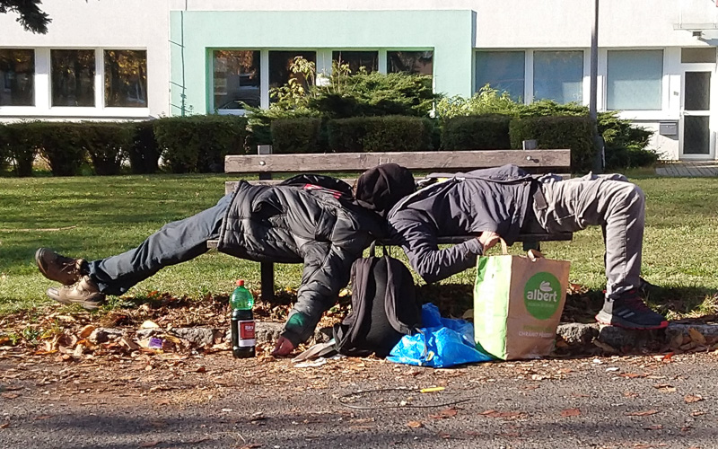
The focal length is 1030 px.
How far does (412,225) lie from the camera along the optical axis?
552 cm

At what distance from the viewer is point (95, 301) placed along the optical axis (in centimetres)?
611

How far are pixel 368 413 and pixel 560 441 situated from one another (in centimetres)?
83

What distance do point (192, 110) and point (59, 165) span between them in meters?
5.19

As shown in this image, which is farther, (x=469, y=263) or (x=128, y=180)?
(x=128, y=180)

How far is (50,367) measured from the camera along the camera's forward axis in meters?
5.22

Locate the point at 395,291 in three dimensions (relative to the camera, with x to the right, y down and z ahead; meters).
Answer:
(0.19, 0.34, 5.27)

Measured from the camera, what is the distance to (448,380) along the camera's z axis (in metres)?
4.84

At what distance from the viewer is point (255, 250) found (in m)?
5.71

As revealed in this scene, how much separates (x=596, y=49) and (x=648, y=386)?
1514cm

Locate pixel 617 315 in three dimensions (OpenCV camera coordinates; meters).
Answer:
(1.35, 0.48, 5.40)

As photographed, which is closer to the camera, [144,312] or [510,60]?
[144,312]

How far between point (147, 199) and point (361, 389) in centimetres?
910

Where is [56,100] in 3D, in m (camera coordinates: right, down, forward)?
(-6.91, -2.84, 23.64)

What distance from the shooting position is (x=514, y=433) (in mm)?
3928

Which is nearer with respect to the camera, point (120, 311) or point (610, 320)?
point (610, 320)

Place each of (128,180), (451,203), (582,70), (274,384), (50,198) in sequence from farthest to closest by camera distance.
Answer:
(582,70) > (128,180) > (50,198) > (451,203) > (274,384)

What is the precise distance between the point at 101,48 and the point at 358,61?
18.9 ft

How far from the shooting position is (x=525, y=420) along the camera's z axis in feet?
13.4

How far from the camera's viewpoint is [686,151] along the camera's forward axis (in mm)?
23359

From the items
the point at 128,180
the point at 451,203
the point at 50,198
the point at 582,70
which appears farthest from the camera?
the point at 582,70

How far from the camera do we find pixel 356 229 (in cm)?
550

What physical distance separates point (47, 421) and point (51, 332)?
176cm
